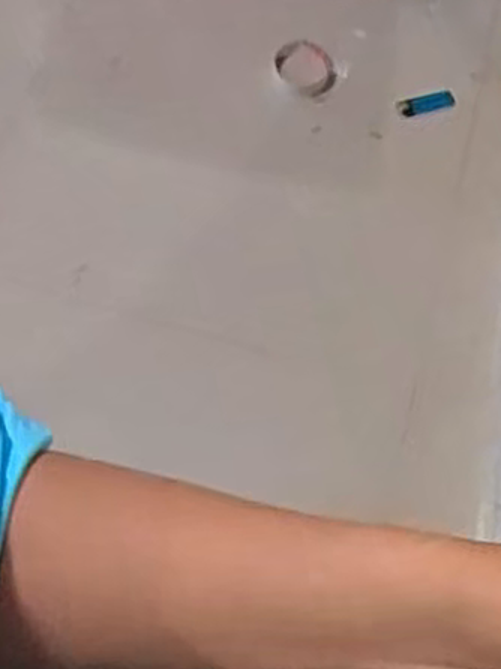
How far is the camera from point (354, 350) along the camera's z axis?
4.230 ft

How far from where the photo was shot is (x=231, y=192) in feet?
4.546

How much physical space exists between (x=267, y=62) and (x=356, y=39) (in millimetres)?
134

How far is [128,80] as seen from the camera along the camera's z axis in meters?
1.457

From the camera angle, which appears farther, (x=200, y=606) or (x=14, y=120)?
(x=14, y=120)

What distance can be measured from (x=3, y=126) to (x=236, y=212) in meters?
0.329

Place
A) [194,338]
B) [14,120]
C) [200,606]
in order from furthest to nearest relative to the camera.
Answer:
1. [14,120]
2. [194,338]
3. [200,606]

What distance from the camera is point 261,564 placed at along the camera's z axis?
1.281 ft

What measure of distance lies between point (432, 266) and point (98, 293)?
0.413 m

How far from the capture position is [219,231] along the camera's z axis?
1.351m

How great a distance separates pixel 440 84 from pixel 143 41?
16.64 inches

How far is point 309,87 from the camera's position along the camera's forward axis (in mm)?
1420

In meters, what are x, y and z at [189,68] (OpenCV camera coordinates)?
(-0.084, -0.367, 1.456)

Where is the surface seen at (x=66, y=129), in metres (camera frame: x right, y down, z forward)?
(-0.245, -0.272, 1.410)

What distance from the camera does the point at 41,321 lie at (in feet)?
4.070

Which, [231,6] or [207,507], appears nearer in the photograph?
[207,507]

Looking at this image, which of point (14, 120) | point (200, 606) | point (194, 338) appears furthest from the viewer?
point (14, 120)

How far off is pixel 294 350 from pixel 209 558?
89.0 centimetres

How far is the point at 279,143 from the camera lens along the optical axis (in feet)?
4.628

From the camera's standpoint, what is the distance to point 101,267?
1.278 meters

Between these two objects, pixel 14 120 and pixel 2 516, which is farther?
pixel 14 120

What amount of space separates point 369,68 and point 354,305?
0.352 m

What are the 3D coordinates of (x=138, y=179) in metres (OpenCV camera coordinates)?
(-0.145, -0.202, 1.385)
